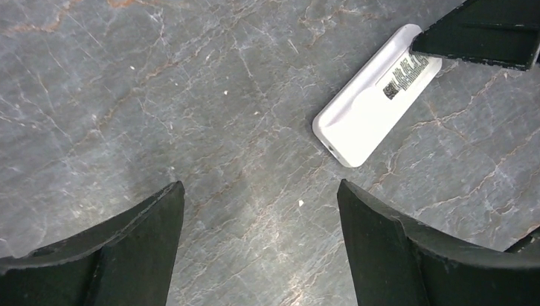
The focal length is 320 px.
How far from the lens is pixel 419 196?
27.4 cm

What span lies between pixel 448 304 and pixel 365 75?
203mm

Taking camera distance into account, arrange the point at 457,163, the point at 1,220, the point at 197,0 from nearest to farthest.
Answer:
the point at 1,220
the point at 197,0
the point at 457,163

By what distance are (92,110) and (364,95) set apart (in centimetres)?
18.5

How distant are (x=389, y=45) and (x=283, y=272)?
7.53 inches

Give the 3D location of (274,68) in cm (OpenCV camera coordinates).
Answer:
(0.3, -6.3, 23.9)

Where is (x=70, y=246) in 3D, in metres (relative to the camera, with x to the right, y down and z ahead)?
(-0.048, 0.023, 0.077)

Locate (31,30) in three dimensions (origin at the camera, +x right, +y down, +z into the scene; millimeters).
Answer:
(-145, -74, 190)

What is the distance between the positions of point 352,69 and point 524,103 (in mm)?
203

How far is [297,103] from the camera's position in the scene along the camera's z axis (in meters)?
0.24

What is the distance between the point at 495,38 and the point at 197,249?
0.24 metres

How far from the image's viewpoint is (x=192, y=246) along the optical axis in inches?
8.33

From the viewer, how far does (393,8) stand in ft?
0.92

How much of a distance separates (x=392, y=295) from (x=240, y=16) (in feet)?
0.68

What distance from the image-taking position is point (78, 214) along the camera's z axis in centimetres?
19.2

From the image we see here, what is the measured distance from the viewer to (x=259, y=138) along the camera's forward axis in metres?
0.23

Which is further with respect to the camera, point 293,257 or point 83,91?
point 293,257

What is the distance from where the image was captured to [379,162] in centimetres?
26.3

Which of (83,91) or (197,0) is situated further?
(197,0)

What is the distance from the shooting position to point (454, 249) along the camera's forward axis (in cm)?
7.5

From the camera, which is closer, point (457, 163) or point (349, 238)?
point (349, 238)

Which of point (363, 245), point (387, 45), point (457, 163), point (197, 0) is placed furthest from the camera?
point (457, 163)

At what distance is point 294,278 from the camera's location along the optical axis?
23.3 cm
